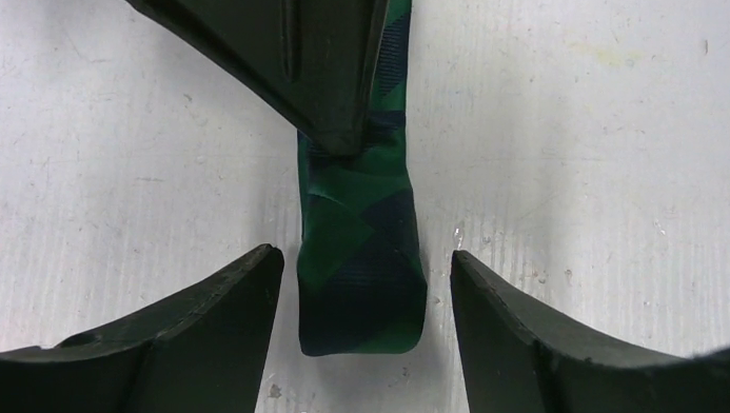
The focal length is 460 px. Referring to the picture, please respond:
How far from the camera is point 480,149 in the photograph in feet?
0.59

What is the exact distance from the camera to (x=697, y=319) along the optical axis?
0.17 m

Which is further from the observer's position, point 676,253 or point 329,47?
point 676,253

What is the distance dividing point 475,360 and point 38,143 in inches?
7.23

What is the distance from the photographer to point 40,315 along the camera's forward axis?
17.5 centimetres

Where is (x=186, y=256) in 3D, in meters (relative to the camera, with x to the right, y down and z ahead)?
(-0.069, 0.019, 0.177)

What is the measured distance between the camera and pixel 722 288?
6.90 inches

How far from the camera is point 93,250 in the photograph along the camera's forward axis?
0.584 feet

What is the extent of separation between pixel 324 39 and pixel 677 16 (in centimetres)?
16.0

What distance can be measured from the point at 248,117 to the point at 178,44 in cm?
4.2

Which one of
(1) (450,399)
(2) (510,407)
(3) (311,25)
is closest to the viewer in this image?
(2) (510,407)

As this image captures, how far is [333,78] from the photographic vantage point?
132 millimetres

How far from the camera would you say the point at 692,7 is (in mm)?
187

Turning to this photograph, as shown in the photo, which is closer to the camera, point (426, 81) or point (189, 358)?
point (189, 358)

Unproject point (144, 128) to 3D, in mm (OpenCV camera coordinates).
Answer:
(-87, -31, 183)

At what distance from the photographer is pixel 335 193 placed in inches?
5.31

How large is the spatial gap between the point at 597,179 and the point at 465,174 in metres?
0.05
